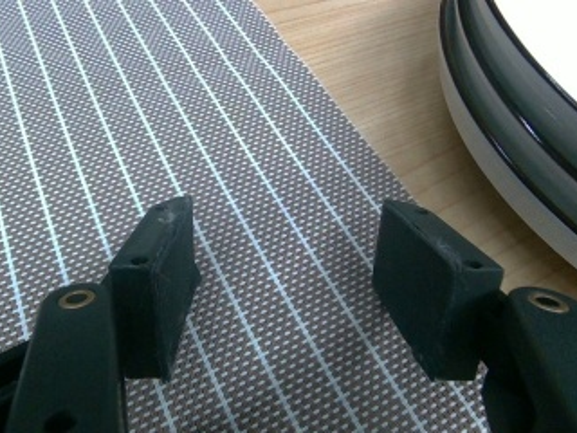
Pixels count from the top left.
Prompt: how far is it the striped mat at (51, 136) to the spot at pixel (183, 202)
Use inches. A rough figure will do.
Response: ~3 in

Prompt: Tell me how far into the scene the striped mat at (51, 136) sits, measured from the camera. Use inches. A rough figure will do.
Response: 5 in.

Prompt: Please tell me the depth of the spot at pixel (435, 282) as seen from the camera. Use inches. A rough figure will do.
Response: 3 in or so.

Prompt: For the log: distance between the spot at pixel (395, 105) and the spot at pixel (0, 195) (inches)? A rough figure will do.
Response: They're about 5 in apart.

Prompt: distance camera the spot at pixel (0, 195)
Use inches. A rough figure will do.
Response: Maybe 4 in.

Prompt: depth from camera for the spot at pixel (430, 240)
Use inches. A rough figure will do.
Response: About 3 in from the camera.

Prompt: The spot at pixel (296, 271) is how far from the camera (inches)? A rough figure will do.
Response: 4 in.

